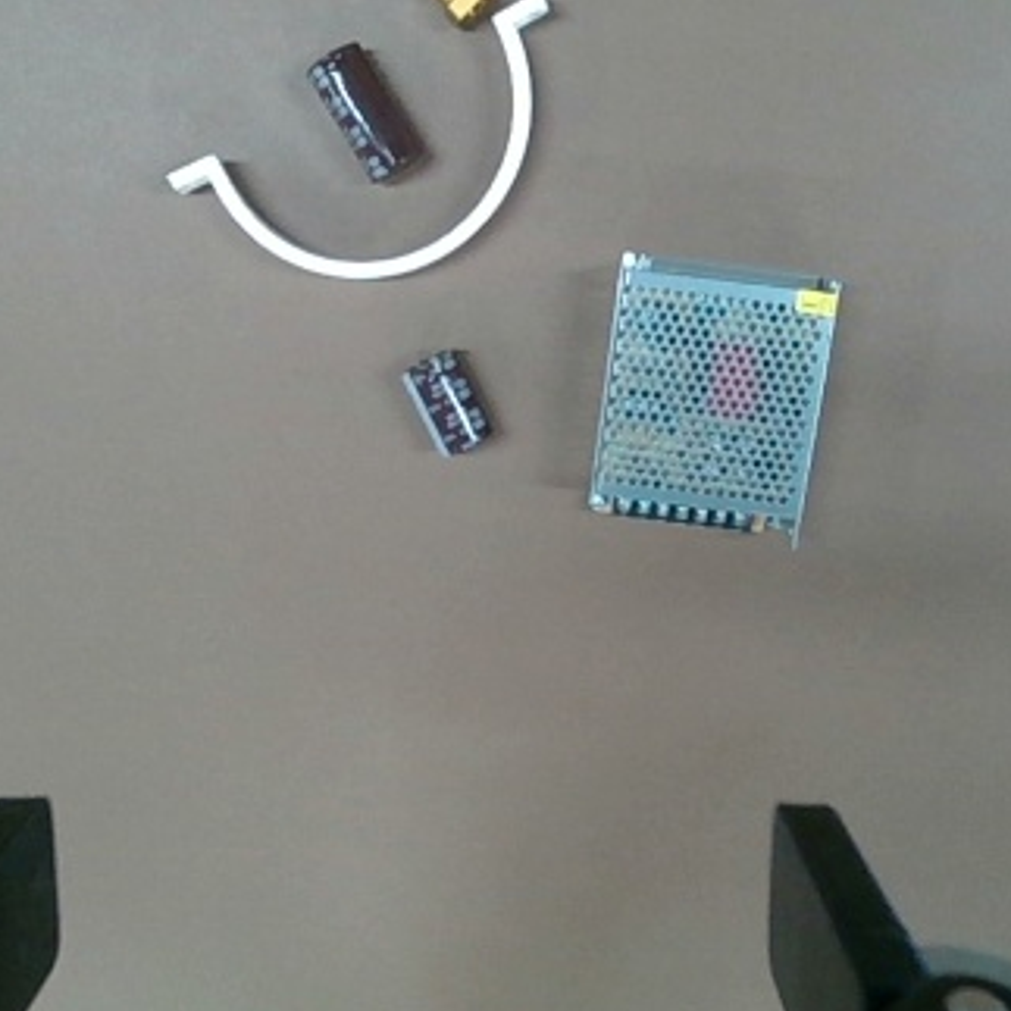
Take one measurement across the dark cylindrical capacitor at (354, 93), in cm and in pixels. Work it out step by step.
Actual size ≈ 6.5 cm
Edges: (329, 51), (403, 172)
Size in the image = √((403 - 329)² + (172 - 51)²) = 142 px
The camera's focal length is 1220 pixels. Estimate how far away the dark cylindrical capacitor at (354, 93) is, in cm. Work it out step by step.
Depth = focal length · actual size / size in the image = 1220 · 6.5 / 142 = 55.8 cm
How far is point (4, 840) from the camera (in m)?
0.14
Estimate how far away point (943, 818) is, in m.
0.64
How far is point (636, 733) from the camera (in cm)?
64.2
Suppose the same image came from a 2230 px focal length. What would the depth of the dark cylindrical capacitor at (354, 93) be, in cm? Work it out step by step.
Depth = focal length · actual size / size in the image = 2230 · 6.5 / 142 = 102.1 cm
